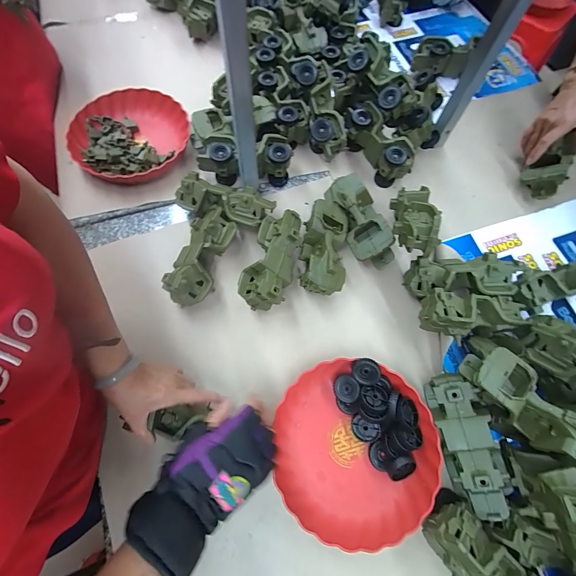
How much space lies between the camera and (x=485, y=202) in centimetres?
68.4

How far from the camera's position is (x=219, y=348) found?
1.812ft

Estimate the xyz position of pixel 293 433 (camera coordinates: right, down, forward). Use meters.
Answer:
(0.009, 0.230, 0.490)

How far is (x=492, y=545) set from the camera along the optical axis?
399 mm

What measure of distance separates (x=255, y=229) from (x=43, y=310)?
44.7cm

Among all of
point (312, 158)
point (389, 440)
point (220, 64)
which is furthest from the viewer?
point (220, 64)

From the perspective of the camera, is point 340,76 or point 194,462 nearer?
point 194,462

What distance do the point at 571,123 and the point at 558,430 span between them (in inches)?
23.93

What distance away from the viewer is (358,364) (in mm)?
488

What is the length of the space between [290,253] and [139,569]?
44.9 centimetres

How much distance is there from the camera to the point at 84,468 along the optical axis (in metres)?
0.386

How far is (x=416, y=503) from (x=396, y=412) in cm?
12.1

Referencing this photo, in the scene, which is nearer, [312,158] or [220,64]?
[312,158]

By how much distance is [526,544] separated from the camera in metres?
0.403

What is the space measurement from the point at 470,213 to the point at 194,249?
580 mm

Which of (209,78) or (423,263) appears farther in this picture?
(209,78)

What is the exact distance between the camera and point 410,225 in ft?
1.682

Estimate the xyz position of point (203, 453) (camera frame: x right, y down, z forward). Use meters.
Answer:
(-0.094, 0.185, 0.347)

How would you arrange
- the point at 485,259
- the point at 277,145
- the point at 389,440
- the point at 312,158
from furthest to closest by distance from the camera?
the point at 312,158, the point at 277,145, the point at 485,259, the point at 389,440

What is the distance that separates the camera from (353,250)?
58.1 centimetres

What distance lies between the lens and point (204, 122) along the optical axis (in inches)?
25.65

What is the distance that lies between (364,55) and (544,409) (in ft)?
2.296

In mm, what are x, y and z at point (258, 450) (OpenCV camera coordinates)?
(-35, 194, 371)
